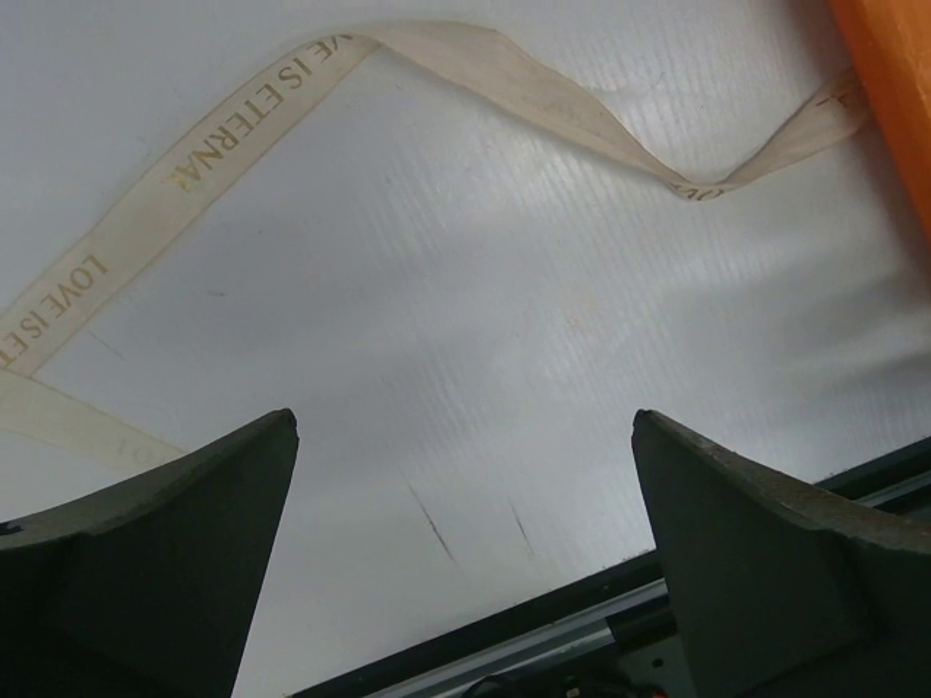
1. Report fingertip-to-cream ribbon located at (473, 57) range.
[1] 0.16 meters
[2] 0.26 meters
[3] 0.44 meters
[1] 0.16 meters
